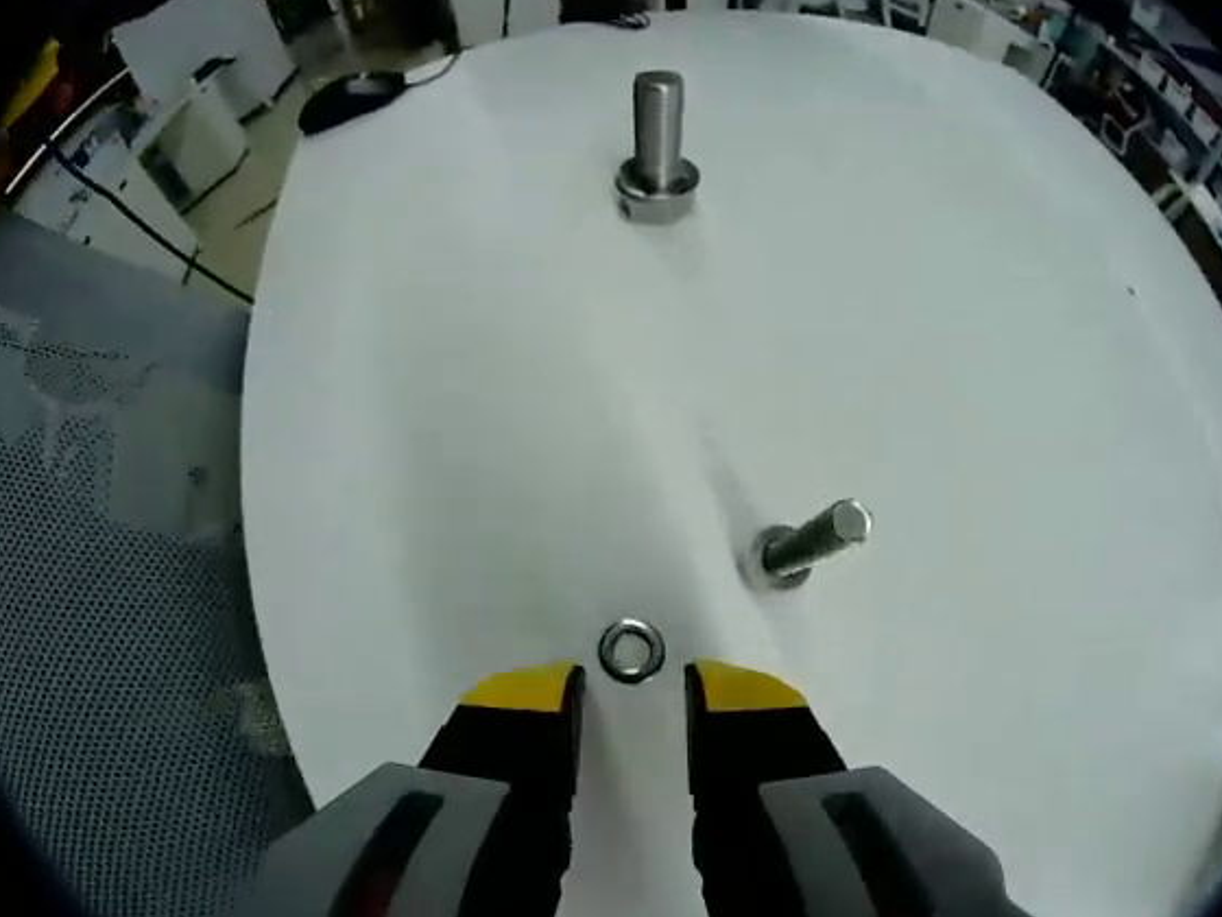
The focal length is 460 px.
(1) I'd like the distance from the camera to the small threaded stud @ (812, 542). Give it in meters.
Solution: about 0.089 m
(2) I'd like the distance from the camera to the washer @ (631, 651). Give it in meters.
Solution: about 0.127 m
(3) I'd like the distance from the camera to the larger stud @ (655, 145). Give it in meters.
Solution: about 0.152 m
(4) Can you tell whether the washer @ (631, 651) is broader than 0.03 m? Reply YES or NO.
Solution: NO
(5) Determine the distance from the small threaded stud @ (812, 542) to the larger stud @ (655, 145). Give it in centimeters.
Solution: about 15.8 cm
